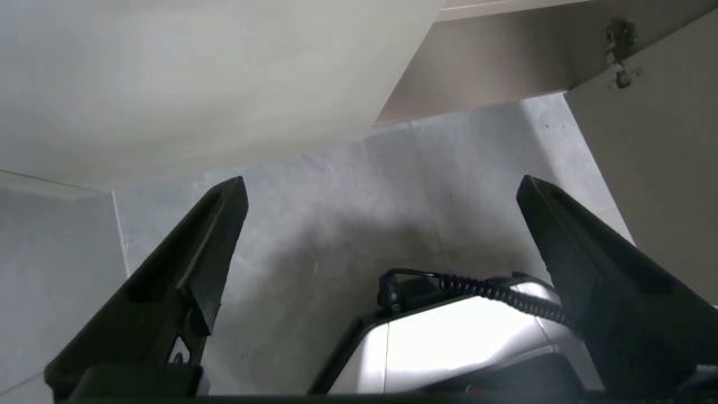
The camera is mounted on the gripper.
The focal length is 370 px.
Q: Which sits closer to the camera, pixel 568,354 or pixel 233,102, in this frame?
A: Pixel 233,102, by the look of it.
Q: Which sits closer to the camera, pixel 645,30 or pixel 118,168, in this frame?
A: Pixel 118,168, by the look of it.
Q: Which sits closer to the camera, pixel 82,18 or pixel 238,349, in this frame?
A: Pixel 82,18, by the look of it.
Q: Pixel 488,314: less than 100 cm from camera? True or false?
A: True.
